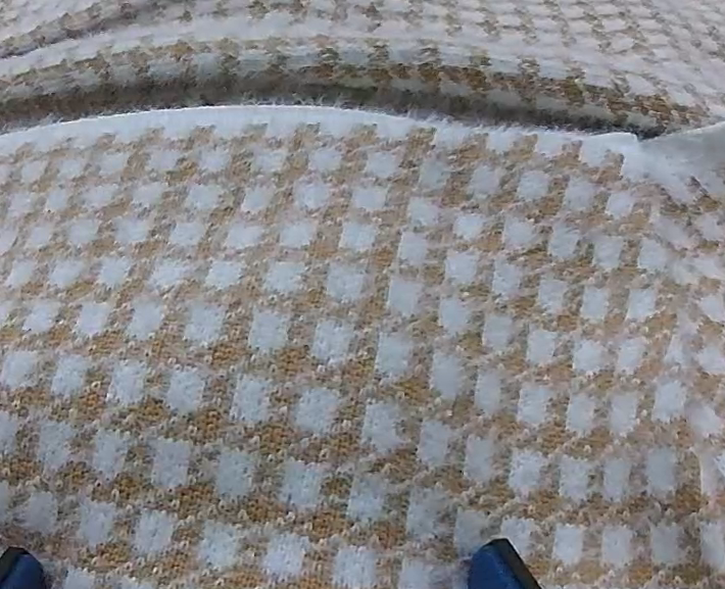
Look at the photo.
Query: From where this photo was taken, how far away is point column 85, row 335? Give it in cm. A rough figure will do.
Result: Roughly 12 centimetres from the viewpoint.
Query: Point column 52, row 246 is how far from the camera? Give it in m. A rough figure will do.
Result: Estimated at 0.14 metres.
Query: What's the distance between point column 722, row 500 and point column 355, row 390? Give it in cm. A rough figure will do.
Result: Just about 8 centimetres.
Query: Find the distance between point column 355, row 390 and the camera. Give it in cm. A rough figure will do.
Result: Depth: 12 centimetres.
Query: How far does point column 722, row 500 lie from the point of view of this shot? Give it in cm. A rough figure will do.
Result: Close to 11 centimetres.
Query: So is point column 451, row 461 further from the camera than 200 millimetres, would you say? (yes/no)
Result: No
